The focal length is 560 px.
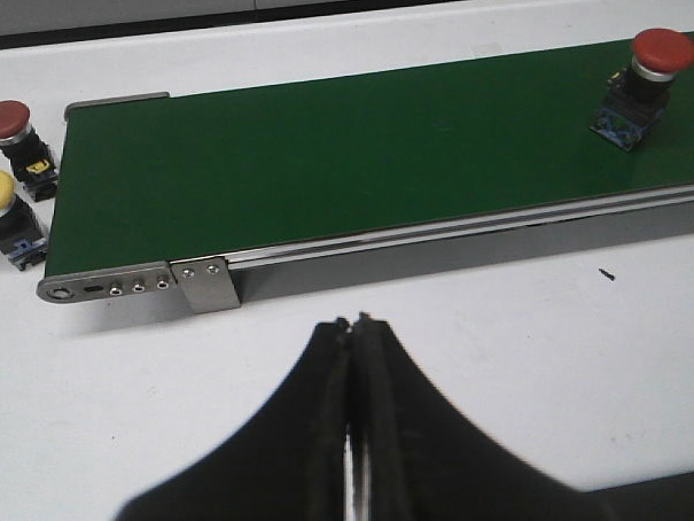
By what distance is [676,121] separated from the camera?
1.384ft

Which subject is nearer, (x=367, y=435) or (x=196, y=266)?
(x=367, y=435)

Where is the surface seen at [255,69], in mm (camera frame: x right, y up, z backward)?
(-92, 191, -560)

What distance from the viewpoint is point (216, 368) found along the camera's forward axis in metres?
0.400

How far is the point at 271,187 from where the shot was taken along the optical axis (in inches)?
15.36

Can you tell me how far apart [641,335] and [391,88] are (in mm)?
260

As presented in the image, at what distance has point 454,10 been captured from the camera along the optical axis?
0.608 metres

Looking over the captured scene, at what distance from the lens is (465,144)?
40.9cm

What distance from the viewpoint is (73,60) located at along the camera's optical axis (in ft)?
1.858

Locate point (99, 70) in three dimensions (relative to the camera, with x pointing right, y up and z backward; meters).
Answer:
(-0.245, 0.188, -0.558)

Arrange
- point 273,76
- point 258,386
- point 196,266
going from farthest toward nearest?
point 273,76, point 258,386, point 196,266

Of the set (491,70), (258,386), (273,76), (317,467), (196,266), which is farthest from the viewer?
(273,76)

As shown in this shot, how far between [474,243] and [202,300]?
0.703ft

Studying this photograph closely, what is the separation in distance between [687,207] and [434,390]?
0.475 meters

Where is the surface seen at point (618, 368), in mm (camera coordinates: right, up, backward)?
(189, -75, -399)

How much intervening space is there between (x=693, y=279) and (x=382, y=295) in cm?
23.8

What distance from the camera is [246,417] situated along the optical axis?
38.3 centimetres

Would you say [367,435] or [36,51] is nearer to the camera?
[367,435]

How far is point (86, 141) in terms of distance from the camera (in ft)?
1.356

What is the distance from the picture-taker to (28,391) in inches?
15.40

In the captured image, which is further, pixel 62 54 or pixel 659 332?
pixel 62 54

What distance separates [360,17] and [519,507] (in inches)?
24.32
